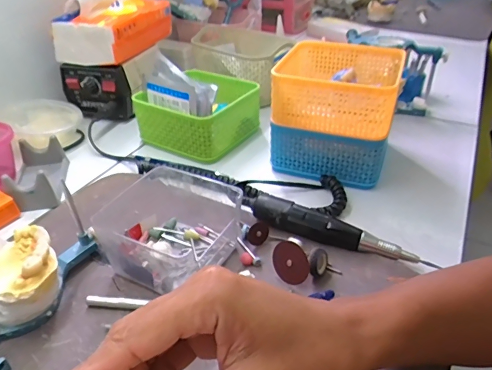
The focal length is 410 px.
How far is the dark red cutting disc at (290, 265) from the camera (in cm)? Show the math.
Edges: (290, 241), (290, 284)
True size ≈ 3.6 cm
Apparent size = 284 − 241 = 43 px
Depth = focal length × true size / apparent size = 410 × 3.6 / 43 = 34.3 cm
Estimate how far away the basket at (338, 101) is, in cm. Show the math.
Edges: (271, 90), (399, 90)
True size ≈ 14.8 cm
Apparent size = 399 − 271 = 128 px
Depth = focal length × true size / apparent size = 410 × 14.8 / 128 = 47.4 cm
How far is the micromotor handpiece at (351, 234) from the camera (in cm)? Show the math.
Edges: (242, 201), (442, 268)
True size ≈ 19.6 cm
Apparent size = √((442 − 242)² + (268 − 201)²) = 211 px
Depth = focal length × true size / apparent size = 410 × 19.6 / 211 = 38.1 cm
